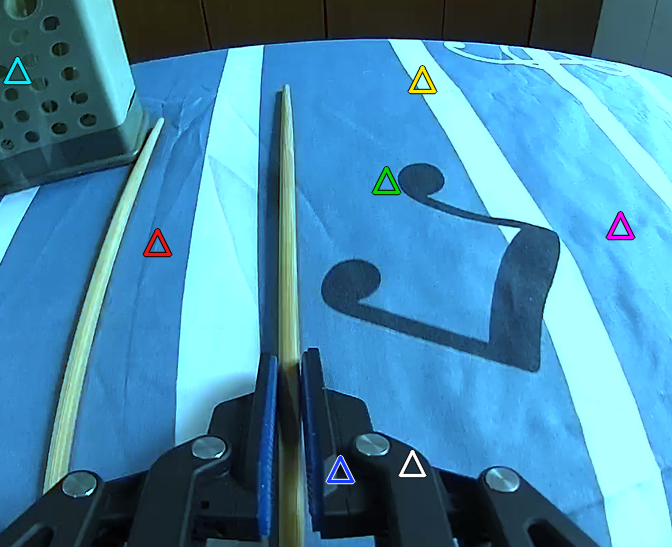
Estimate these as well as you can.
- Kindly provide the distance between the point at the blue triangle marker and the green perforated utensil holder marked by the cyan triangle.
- 20.8 cm.
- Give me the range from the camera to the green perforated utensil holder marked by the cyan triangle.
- 13.7 cm.
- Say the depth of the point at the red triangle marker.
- 16.2 cm.
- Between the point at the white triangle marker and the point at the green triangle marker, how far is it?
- 13.7 cm.
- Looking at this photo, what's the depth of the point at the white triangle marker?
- 7.6 cm.
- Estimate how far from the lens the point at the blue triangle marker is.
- 7.8 cm.
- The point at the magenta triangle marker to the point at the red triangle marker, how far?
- 21.6 cm.
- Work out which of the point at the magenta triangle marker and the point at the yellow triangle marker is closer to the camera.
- The point at the magenta triangle marker.
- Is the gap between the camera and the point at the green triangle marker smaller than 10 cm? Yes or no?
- No.
